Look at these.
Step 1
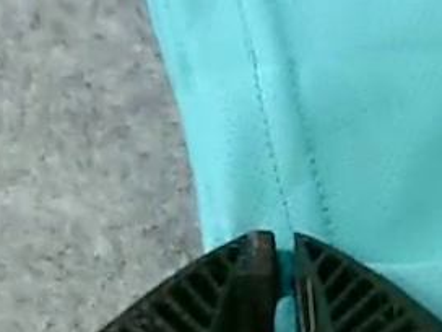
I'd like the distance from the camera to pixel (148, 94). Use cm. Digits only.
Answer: 15.5
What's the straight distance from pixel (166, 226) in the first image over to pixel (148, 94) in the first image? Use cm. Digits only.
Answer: 2.8
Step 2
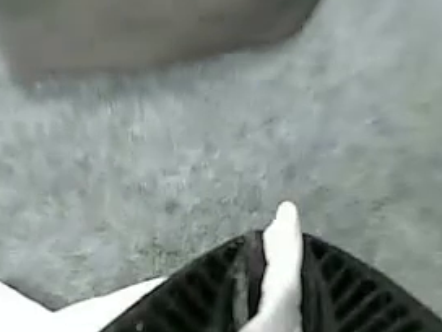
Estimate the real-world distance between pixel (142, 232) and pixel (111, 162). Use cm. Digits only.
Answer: 2.4
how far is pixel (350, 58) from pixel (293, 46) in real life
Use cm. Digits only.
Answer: 1.8
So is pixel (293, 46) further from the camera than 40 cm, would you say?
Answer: No.
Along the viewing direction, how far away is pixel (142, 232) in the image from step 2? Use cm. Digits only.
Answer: 23.4
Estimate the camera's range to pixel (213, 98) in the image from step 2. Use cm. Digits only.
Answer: 22.8
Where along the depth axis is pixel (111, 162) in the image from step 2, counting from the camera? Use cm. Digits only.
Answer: 23.0
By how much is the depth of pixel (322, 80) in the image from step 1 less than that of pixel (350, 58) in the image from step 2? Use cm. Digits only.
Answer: 8.8
